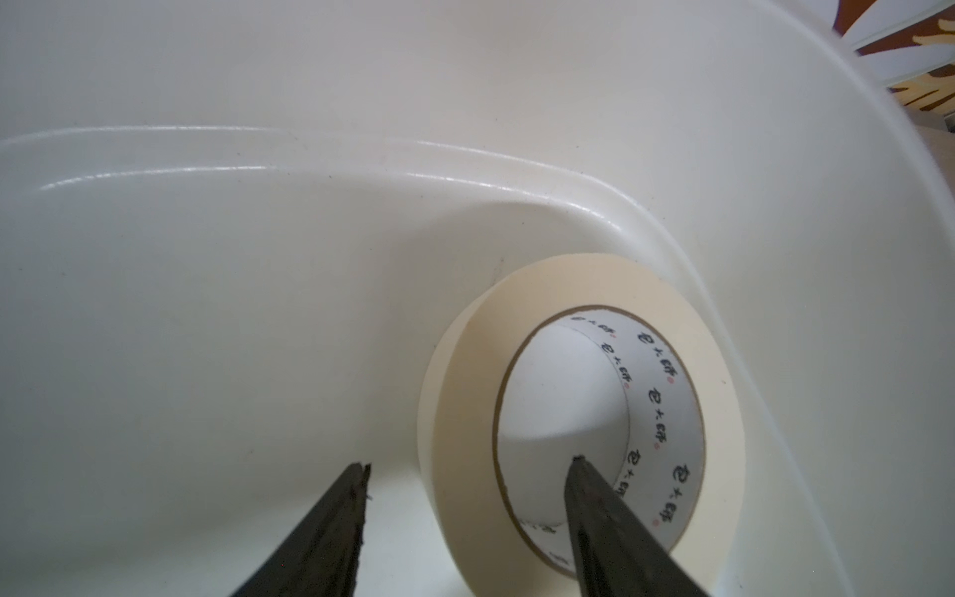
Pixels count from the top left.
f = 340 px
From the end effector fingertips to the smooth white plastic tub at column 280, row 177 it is 11.9cm.
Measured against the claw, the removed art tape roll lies right.
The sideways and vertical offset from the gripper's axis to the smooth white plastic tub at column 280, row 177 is 7.2cm left and 6.8cm up.
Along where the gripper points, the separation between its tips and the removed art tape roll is 4.5cm.
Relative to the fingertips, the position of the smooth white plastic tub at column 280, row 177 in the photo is higher.
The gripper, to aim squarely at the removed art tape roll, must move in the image up.
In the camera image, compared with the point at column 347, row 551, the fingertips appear higher.
